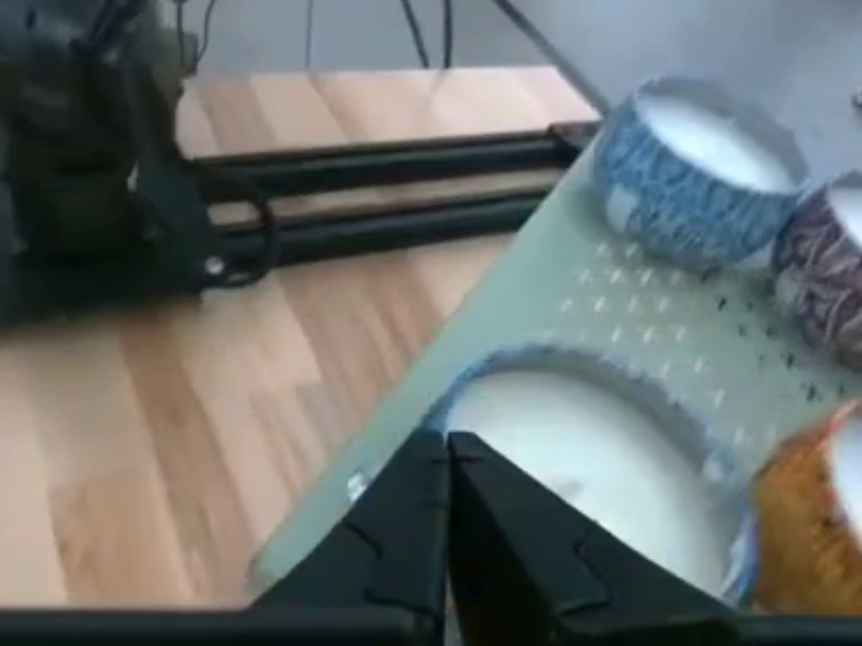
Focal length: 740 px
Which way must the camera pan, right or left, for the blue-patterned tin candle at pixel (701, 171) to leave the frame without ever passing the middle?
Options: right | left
left
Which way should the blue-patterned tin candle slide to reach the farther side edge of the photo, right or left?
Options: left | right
left
